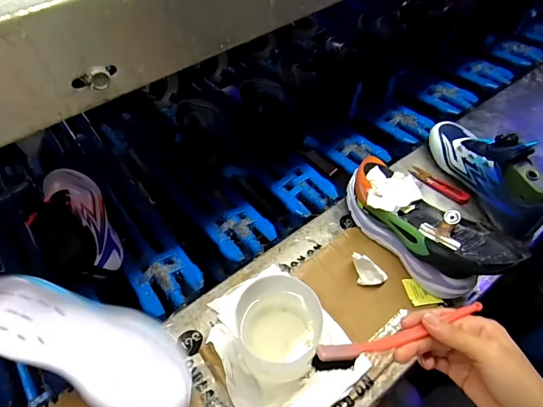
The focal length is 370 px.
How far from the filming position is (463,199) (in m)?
0.606

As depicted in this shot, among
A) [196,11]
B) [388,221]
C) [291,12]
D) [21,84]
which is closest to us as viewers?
[21,84]

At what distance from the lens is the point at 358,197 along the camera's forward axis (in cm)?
55.6

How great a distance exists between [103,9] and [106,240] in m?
0.397

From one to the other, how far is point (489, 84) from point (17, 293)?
965mm

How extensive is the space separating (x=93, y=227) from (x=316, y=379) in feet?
1.283

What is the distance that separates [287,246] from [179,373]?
231 millimetres

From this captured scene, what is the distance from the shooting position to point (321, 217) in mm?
595

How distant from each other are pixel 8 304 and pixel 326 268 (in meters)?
0.383

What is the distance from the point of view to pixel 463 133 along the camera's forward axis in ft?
2.114

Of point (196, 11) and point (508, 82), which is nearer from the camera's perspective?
point (196, 11)

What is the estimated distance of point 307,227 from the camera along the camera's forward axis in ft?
1.909

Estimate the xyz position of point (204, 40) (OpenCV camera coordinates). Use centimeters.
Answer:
(-5.7, -13.8, 31.7)

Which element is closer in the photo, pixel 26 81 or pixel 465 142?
pixel 26 81

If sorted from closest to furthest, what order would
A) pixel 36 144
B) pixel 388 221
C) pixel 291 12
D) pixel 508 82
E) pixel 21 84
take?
pixel 21 84, pixel 291 12, pixel 388 221, pixel 36 144, pixel 508 82

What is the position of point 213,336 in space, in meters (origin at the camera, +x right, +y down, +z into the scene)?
(-0.073, 0.167, 0.470)

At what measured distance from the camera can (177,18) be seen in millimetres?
290

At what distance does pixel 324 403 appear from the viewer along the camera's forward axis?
16.31 inches

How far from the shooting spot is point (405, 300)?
1.624 feet

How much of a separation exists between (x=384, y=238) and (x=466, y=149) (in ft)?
0.675

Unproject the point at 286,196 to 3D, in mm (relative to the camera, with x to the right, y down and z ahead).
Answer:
(27, -13, 669)

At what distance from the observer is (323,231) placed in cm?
57.8

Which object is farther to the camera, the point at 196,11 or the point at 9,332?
the point at 9,332
